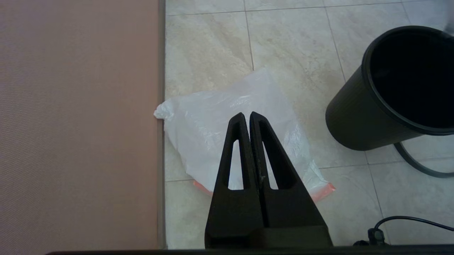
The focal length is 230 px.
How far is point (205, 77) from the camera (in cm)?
78.5
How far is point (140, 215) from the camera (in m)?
0.50
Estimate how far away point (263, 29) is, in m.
0.86
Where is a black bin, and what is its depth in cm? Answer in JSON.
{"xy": [410, 69], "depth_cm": 59.7}
